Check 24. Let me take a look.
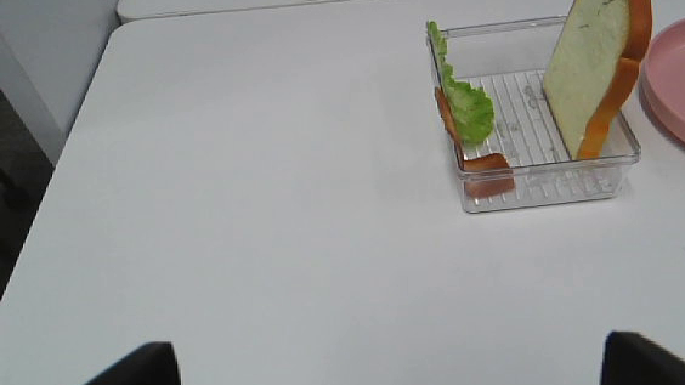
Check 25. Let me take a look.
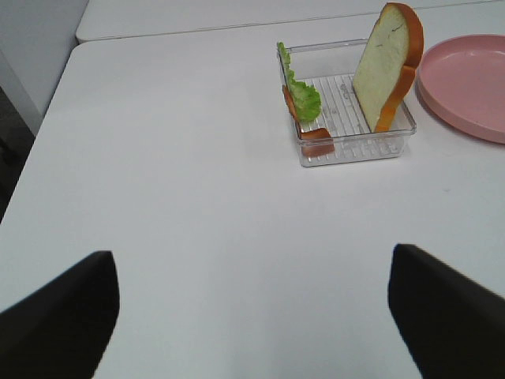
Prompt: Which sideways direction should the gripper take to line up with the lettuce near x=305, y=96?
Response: right

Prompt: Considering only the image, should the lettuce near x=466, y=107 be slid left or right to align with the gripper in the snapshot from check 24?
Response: left

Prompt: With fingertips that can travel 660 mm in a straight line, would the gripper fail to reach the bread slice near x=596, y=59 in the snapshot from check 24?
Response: no

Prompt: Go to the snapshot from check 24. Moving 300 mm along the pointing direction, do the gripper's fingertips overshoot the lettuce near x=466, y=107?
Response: no

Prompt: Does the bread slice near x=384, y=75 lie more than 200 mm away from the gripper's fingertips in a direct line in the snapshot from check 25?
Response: yes

